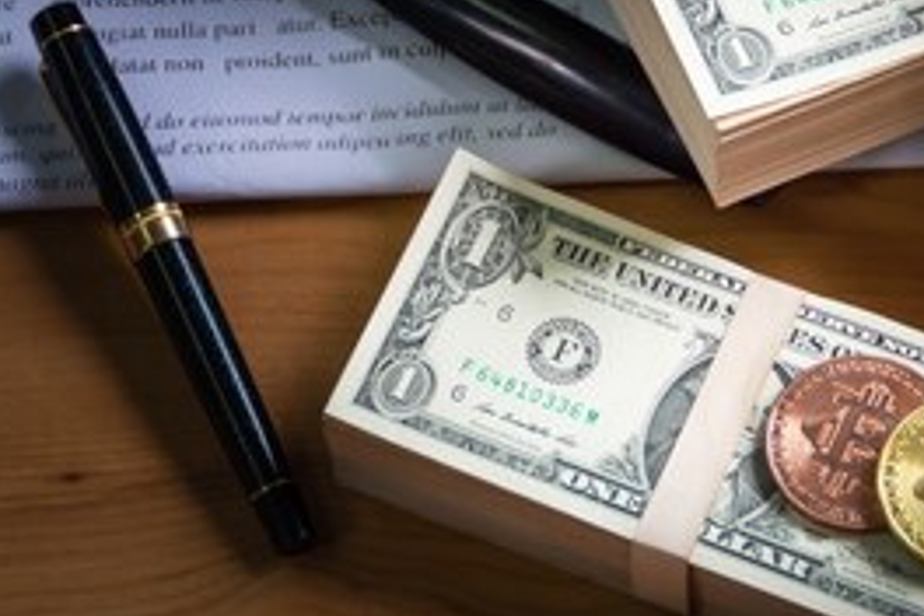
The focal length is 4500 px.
The copper bitcoin coin at (838, 435) from the one dollar bill at (614, 393), distance, in centimeters? Roughly is fine. Write numbers in words. Answer: five centimetres
